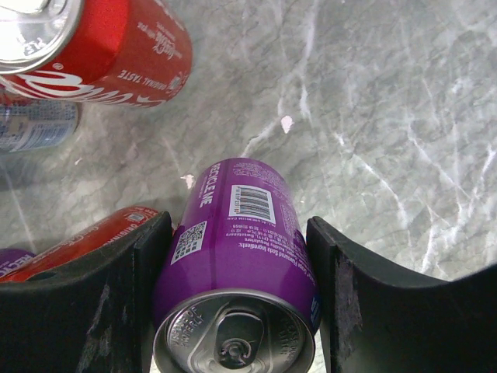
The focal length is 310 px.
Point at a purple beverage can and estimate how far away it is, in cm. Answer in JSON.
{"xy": [237, 301], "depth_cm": 9.1}
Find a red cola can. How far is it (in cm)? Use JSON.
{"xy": [121, 52], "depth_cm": 10.5}
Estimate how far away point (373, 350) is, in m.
0.072
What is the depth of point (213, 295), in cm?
8.7
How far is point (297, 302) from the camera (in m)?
0.094
